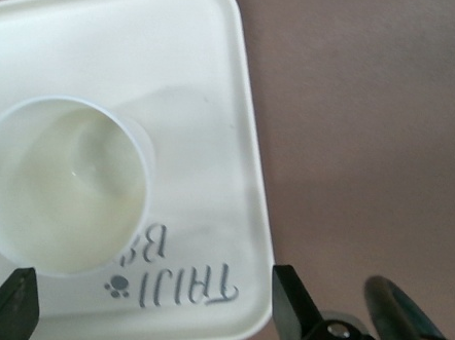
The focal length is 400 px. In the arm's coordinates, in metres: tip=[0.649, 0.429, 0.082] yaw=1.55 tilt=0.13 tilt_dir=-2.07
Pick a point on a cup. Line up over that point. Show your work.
Cup: at (62, 173)
Spot straight below the gripper: (177, 218)
Error right in the picture ≈ -0.069 m
Error up in the picture ≈ 0.029 m
Picture right, in the arm's axes = (cos(yaw), sin(yaw)) = (cos(1.55), sin(1.55)) = (0.021, 1.000)
Picture up, in the arm's axes = (-sin(yaw), cos(yaw)) = (-1.000, 0.021)
Move = error right × picture right + error up × picture up = -0.069 × (0.021, 1.000) + 0.029 × (-1.000, 0.021) = (-0.030, -0.068) m
Target = tip + move = (0.649, 0.429) + (-0.030, -0.068) = (0.619, 0.361) m
Distance to move = √((-0.030)² + (-0.068)²) = 0.074 m
Lined up to begin with (within 0.02 m)? 0.074 ≥ 0.02, so no
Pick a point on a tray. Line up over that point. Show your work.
Tray: at (147, 44)
Spot straight below the gripper: (177, 218)
Error right in the picture ≈ -0.016 m
Error up in the picture ≈ 0.105 m
Picture right, in the arm's axes = (cos(yaw), sin(yaw)) = (cos(1.55), sin(1.55)) = (0.021, 1.000)
Picture up, in the arm's axes = (-sin(yaw), cos(yaw)) = (-1.000, 0.021)
Move = error right × picture right + error up × picture up = -0.016 × (0.021, 1.000) + 0.105 × (-1.000, 0.021) = (-0.105, -0.014) m
Target = tip + move = (0.649, 0.429) + (-0.105, -0.014) = (0.544, 0.415) m
Distance to move = √((-0.105)² + (-0.014)²) = 0.106 m
Lined up to begin with (within 0.02 m)? 0.106 ≥ 0.02, so no
